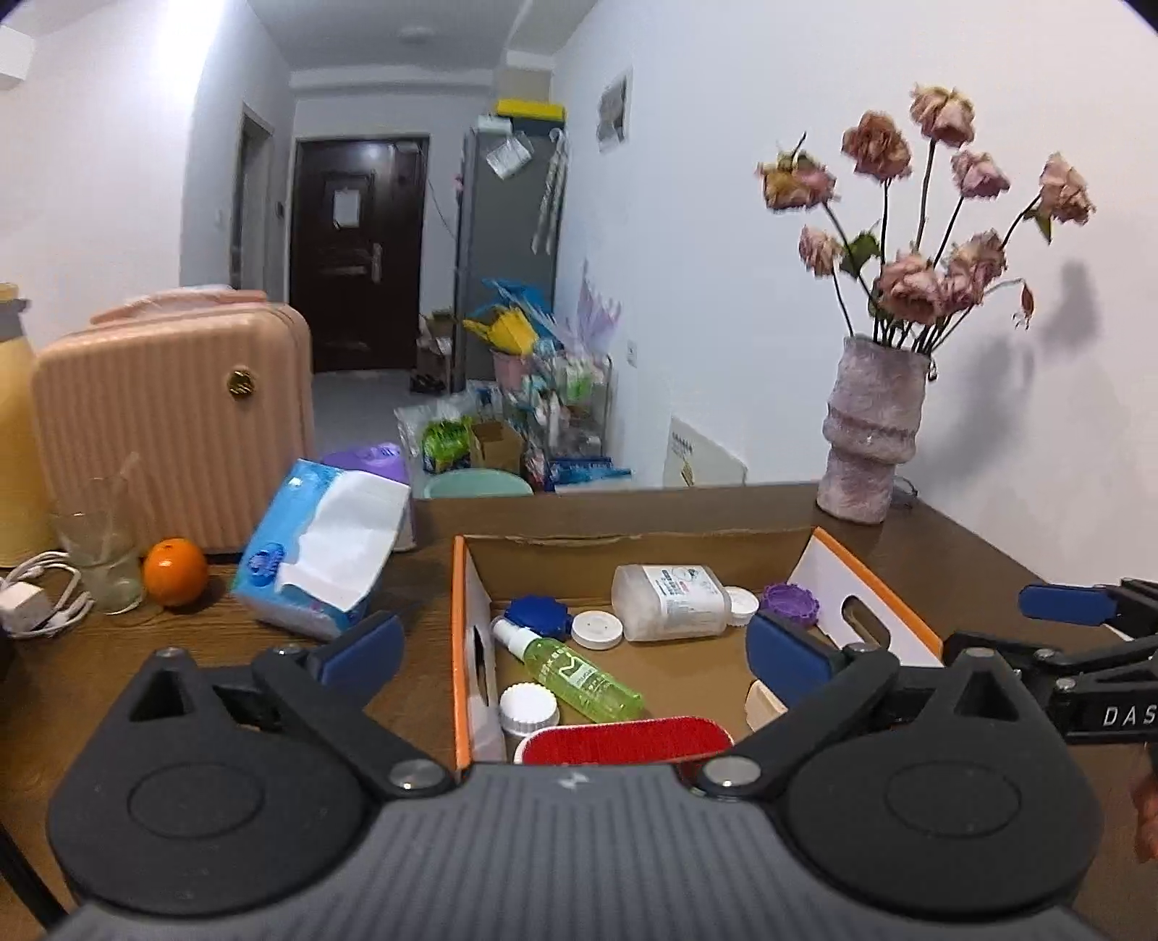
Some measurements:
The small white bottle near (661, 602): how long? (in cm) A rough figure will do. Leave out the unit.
9
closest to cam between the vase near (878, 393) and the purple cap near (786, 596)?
purple cap
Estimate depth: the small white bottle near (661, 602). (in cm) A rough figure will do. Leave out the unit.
40
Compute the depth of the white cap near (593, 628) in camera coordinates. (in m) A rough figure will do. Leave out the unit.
0.41
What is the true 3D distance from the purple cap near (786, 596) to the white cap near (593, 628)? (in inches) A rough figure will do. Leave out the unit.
7
